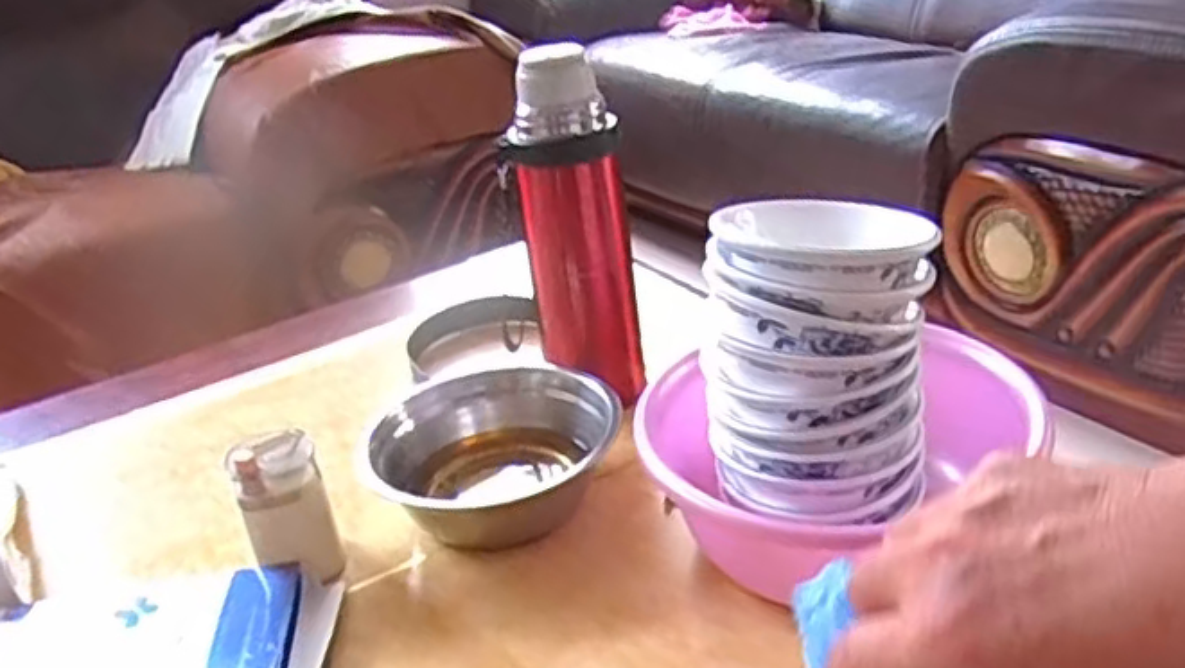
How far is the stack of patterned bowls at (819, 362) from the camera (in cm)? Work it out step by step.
Edges: (819, 198), (819, 524)
True size ≈ 17.4 cm
Apparent size = 524 - 198 = 326 px
Focal length ≈ 1020 px
Distance = focal length × true size / apparent size = 1020 × 17.4 / 326 = 54.4 cm
